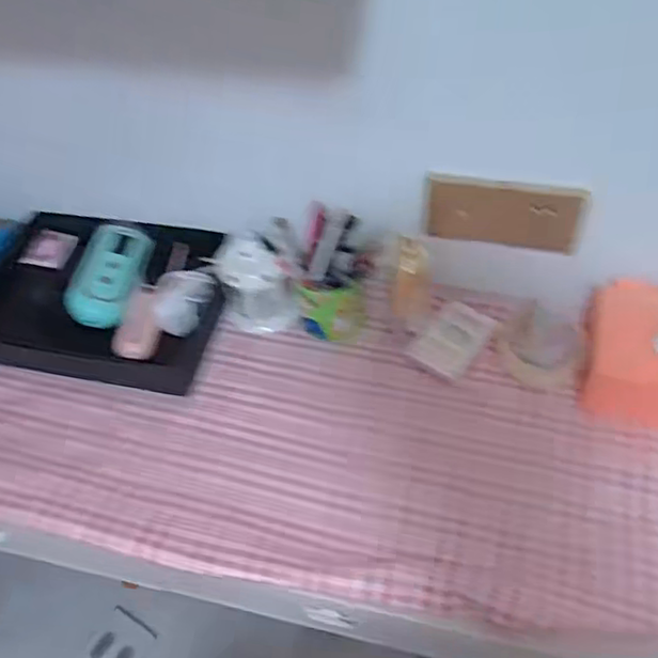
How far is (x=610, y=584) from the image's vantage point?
64.6 cm

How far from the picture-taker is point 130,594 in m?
1.381

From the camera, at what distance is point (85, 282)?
83.1cm

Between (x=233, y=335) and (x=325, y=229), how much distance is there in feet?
0.567

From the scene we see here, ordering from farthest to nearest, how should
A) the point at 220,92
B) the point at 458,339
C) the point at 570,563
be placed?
1. the point at 220,92
2. the point at 458,339
3. the point at 570,563

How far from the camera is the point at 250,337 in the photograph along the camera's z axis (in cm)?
84.6

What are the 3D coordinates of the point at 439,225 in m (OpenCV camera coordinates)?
(0.127, -0.118, 0.793)

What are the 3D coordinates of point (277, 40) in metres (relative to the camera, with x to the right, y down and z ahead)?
(-0.064, -0.354, 0.847)

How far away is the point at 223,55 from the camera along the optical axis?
88.3 centimetres

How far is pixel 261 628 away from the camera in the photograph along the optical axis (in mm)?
1379

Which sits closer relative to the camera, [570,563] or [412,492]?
[570,563]

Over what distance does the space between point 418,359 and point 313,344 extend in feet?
0.420

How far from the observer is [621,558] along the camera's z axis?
663mm

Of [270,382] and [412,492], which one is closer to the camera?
[412,492]

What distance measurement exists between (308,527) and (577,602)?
26.5 centimetres

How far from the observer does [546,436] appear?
744 millimetres

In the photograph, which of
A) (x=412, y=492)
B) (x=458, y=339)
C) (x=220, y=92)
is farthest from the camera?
(x=220, y=92)

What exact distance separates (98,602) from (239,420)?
0.796 metres

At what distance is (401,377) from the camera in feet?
2.632

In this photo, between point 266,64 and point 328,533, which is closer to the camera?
point 328,533

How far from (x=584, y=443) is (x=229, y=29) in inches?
25.63

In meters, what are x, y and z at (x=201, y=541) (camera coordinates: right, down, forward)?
(-0.129, 0.215, 0.700)

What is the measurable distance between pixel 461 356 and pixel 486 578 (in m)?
0.263
